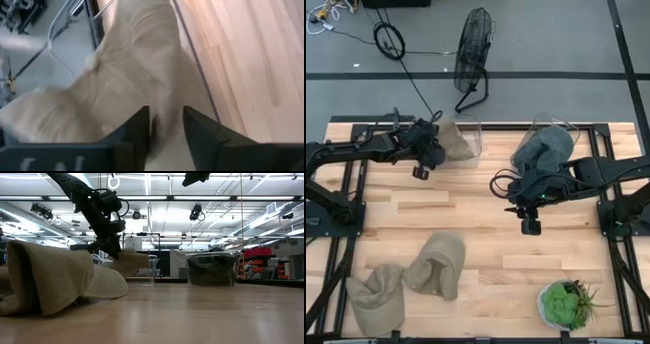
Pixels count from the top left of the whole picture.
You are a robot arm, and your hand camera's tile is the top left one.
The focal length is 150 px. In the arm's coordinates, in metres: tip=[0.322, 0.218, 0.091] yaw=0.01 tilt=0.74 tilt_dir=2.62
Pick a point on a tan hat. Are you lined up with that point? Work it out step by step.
Tan hat: pixel (138, 76)
Spot straight below the gripper: (167, 113)
Offset right in the picture ≈ -0.040 m
Offset up in the picture ≈ 0.029 m
Picture right, in the arm's axes = (cos(yaw), sin(yaw)) = (cos(0.01), sin(0.01)) = (1.000, 0.010)
Picture up, in the arm's axes = (-sin(yaw), cos(yaw)) = (-0.010, 1.000)
Move = offset right × picture right + offset up × picture up = -0.040 × (1.000, 0.010) + 0.029 × (-0.010, 1.000) = (-0.040, 0.029) m
Goal = tip + move = (0.322, 0.218) + (-0.040, 0.029) = (0.282, 0.247) m
Distance to move = √((-0.040)² + 0.029²) = 0.049 m
Lined up (within 0.02 m)? 0.049 ≥ 0.02, so no
